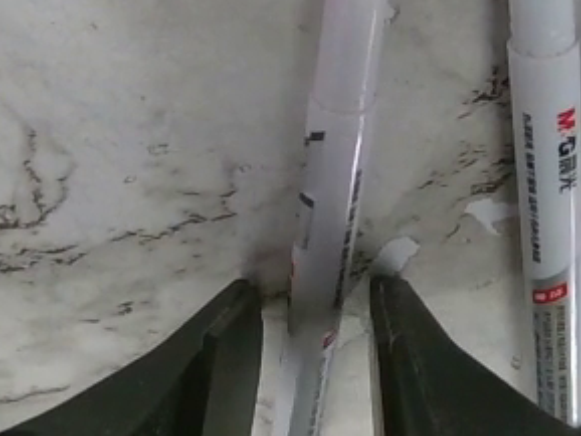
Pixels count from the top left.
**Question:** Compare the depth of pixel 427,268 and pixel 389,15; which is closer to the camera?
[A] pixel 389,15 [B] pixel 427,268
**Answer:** [A] pixel 389,15

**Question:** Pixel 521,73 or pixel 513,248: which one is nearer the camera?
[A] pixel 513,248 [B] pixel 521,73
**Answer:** [B] pixel 521,73

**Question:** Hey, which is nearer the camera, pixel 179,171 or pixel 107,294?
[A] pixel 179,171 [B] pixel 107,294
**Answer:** [A] pixel 179,171

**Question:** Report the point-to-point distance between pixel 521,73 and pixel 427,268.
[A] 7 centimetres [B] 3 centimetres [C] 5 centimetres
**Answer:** [C] 5 centimetres

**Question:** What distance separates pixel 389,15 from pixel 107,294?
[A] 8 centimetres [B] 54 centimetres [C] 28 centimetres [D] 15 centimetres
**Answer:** [A] 8 centimetres

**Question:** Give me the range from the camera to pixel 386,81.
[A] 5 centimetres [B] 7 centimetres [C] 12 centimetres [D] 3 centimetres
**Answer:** [C] 12 centimetres

